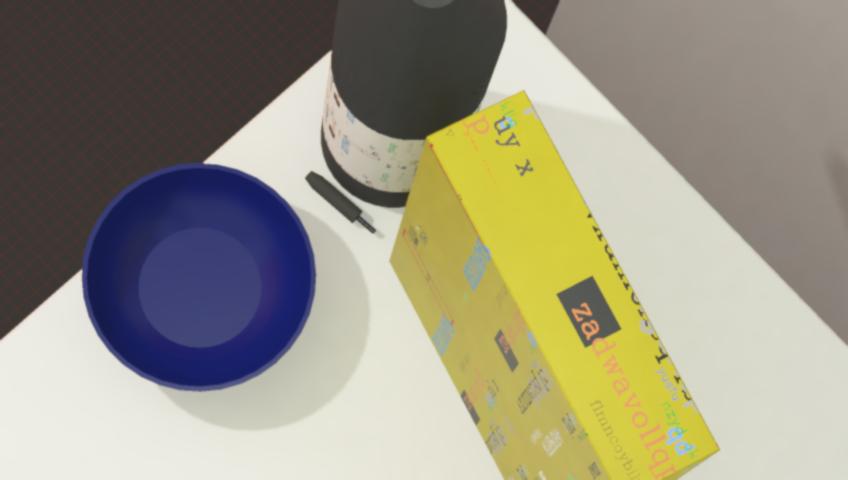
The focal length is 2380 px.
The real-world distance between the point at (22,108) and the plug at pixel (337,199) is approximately 0.8 m.
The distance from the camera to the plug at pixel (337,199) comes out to 1.4 m.
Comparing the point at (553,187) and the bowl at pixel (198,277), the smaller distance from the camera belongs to the point at (553,187).
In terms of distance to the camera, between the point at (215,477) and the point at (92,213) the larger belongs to the point at (92,213).
